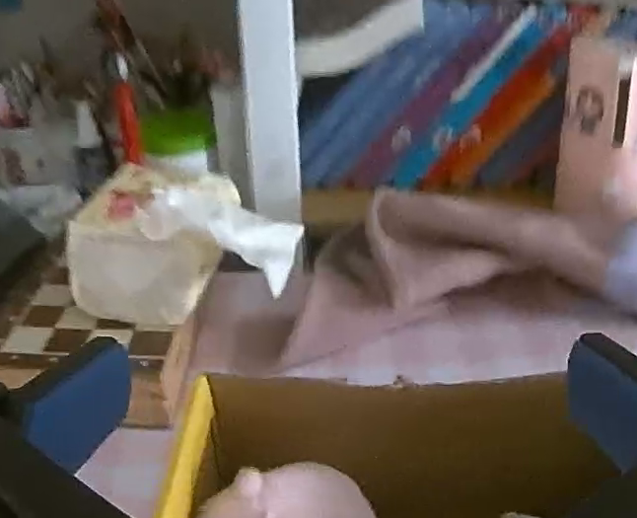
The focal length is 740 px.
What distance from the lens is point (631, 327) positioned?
1.868 ft

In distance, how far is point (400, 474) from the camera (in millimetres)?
381

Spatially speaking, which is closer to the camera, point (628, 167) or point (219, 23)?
point (628, 167)

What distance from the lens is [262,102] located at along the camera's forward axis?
1.971 feet

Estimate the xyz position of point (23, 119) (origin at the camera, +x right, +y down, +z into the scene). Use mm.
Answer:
(-335, -149, 775)

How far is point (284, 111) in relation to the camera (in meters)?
0.607

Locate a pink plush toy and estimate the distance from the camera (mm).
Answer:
(288, 512), 304 mm

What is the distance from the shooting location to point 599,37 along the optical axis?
624mm

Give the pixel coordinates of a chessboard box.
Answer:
(84, 339)

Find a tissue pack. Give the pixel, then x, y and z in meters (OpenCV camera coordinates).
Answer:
(153, 246), at (-0.109, -0.007, 0.480)

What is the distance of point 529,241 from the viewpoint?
0.572 metres

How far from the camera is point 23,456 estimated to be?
0.265 ft

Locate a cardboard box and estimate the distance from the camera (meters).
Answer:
[409, 438], 0.368 meters

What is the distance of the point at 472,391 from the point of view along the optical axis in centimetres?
35.3

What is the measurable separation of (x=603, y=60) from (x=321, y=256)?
292mm

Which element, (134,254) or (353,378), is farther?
(353,378)

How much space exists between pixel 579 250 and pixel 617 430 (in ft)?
1.565

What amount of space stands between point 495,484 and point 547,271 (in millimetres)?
253

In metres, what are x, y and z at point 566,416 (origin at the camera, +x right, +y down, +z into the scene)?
(0.125, 0.083, 0.357)

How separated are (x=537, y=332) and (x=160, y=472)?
12.31 inches

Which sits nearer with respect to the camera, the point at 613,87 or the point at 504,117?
the point at 613,87
